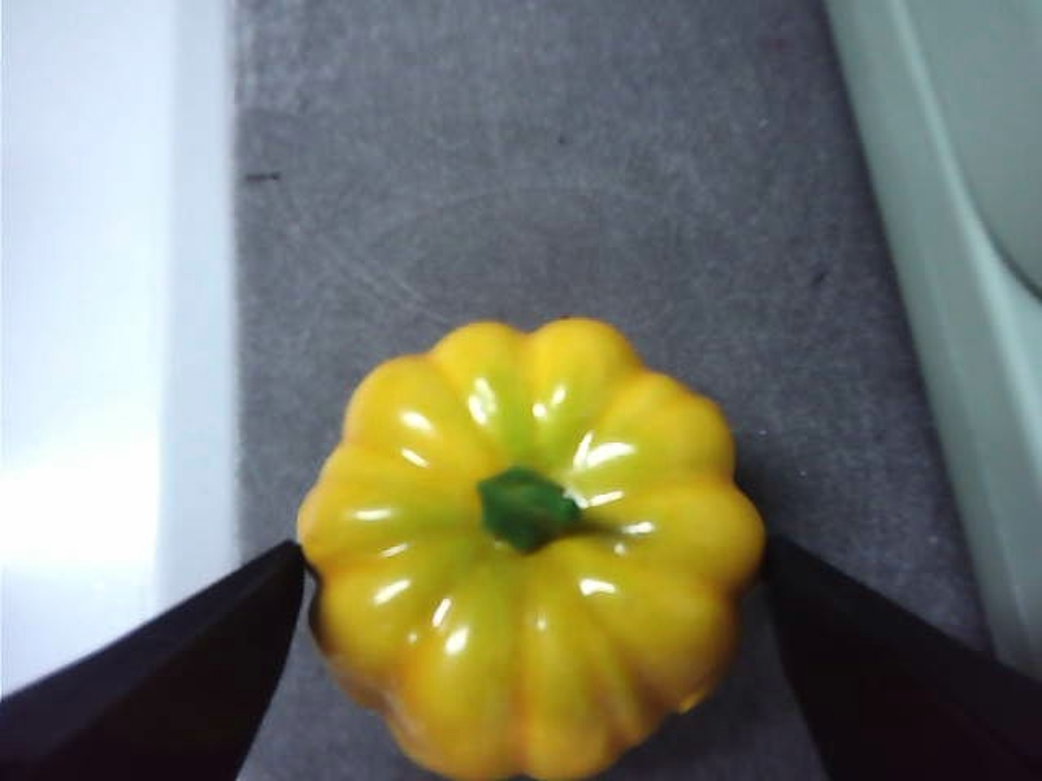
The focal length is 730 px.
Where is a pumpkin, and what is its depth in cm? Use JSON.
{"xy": [529, 539], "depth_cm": 10.2}
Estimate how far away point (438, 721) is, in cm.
9.5
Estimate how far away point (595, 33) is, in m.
0.20
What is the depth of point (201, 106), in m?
0.20
